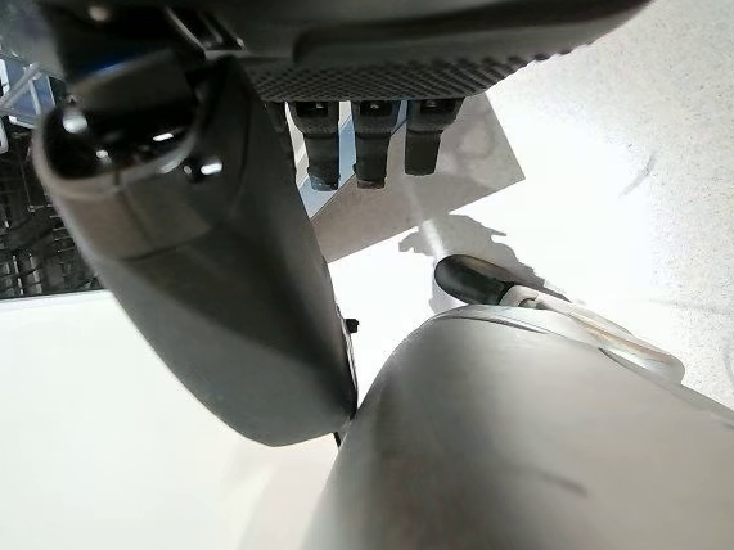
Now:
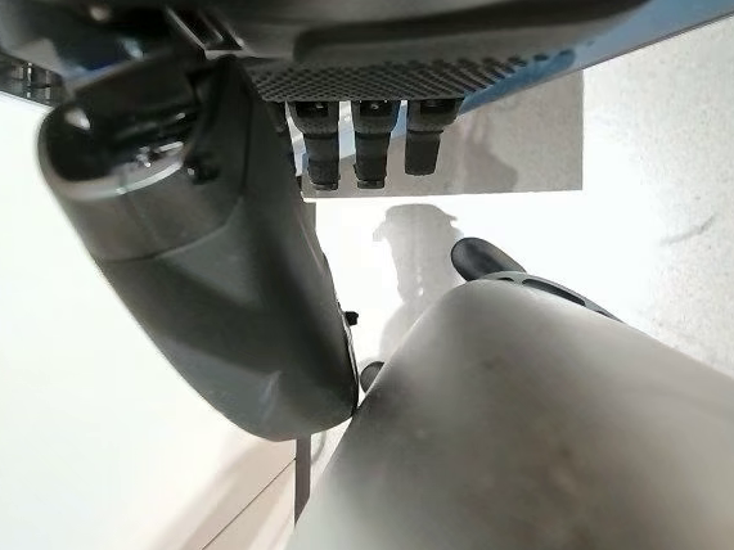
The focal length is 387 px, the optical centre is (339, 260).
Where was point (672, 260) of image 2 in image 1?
[635, 208]
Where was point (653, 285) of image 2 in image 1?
[629, 237]
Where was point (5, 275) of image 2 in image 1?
[15, 453]
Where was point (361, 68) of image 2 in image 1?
on the gripper
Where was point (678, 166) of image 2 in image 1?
[598, 126]
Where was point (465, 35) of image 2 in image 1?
on the gripper
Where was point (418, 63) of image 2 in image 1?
on the gripper
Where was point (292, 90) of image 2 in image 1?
on the gripper
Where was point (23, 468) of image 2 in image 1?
out of view
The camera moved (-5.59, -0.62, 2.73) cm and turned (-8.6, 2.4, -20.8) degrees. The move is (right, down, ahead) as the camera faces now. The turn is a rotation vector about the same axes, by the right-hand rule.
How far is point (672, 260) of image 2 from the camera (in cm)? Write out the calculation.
Same point in image 1: (635, 208)
Lens distortion: small
Without the rotation = (635, 208) rotated by (8.6, -2.4, 20.8) degrees = (623, 256)
Disparity in x = 623 - 672 = -49 px
Pixels from centre = 623 - 339 = 284 px
Depth = (focal length · move right - pixels from centre · move ahead) / disparity = (387 · (-5.59) - 284 · 2.73) / (-49) = (-2163.33 - 775.32) / (-49) = -2938.65 / (-49) = 60.0 cm
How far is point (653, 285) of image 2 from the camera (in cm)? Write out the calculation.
Same point in image 1: (629, 237)
Lens distortion: small
Without the rotation = (629, 237) rotated by (8.6, -2.4, 20.8) degrees = (605, 280)
Disparity in x = 605 - 653 = -48 px
Pixels from centre = 605 - 339 = 266 px
Depth = (focal length · move right - pixels from centre · move ahead) / disparity = (387 · (-5.59) - 266 · 2.73) / (-48) = (-2163.33 - 726.18) / (-48) = -2889.51 / (-48) = 60.2 cm
